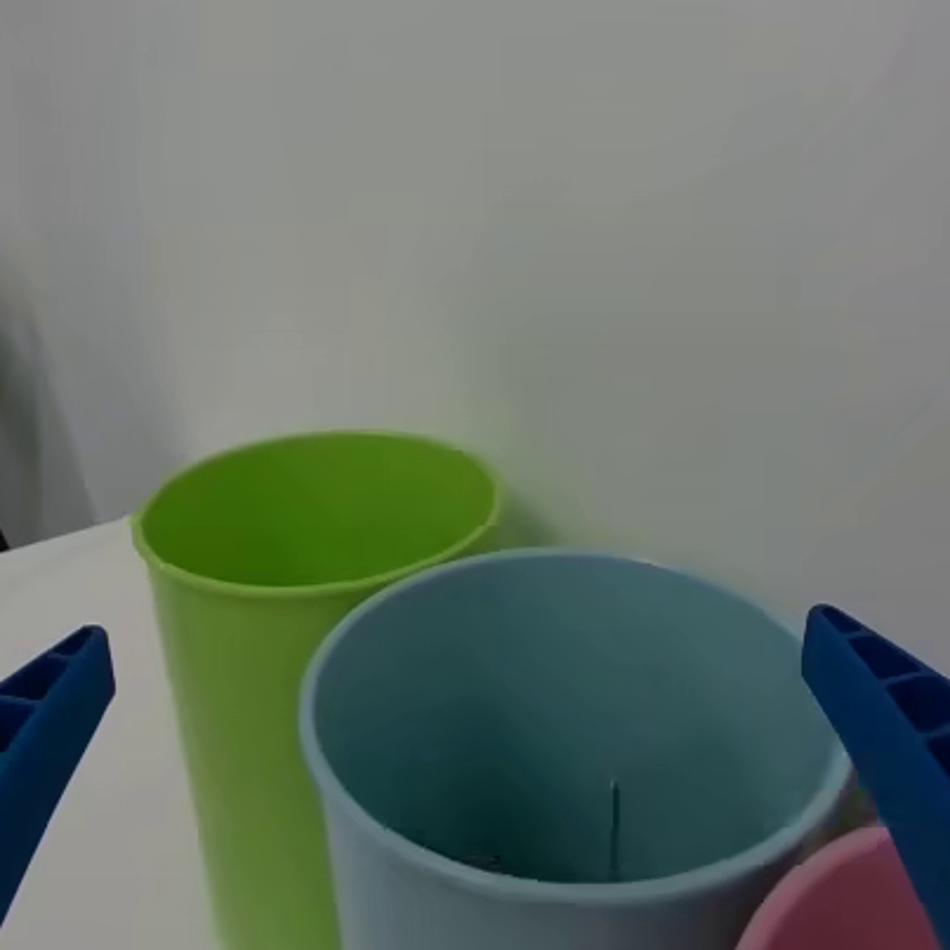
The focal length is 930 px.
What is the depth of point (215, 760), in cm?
39.2
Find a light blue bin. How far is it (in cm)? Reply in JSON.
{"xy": [566, 774], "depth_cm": 38.1}
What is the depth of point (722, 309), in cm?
33.4
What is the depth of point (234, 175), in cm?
67.2
